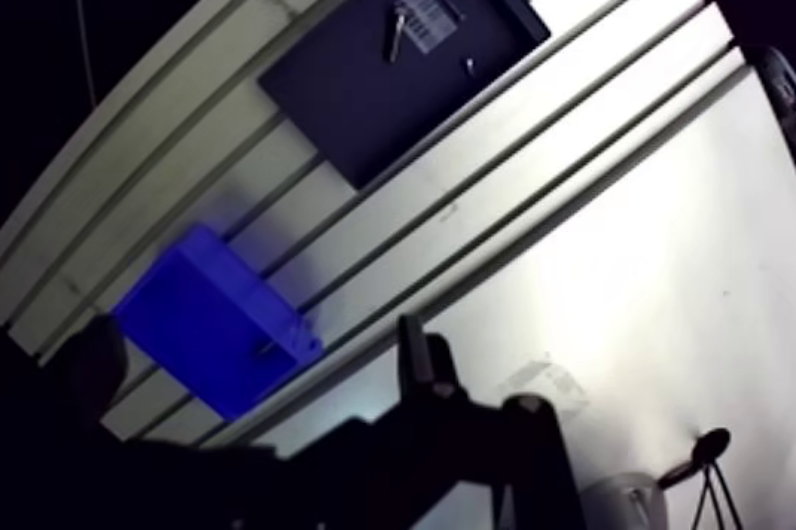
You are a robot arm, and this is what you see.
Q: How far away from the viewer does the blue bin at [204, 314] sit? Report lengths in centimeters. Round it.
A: Approx. 55 cm.
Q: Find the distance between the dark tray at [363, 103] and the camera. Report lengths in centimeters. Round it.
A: Approx. 46 cm.
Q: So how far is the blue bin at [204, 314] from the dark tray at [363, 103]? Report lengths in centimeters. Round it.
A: Approx. 25 cm.
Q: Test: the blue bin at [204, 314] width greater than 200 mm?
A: No.
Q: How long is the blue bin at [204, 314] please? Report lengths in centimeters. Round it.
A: Approx. 17 cm.
